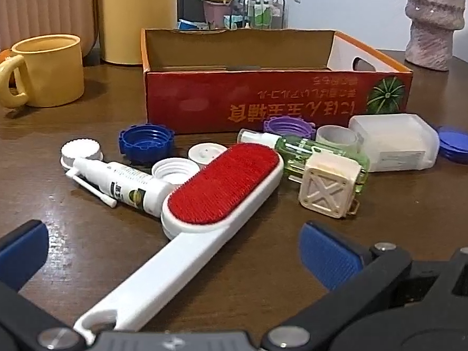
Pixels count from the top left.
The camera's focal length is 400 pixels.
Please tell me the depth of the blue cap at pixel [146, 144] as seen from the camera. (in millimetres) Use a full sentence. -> The depth of the blue cap at pixel [146, 144] is 398 millimetres.
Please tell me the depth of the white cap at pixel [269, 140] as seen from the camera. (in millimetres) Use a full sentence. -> The depth of the white cap at pixel [269, 140] is 366 millimetres.
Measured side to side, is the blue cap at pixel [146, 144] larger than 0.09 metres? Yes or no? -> No
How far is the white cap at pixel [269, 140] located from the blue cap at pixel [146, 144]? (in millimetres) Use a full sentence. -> The distance from the white cap at pixel [269, 140] to the blue cap at pixel [146, 144] is 123 millimetres.
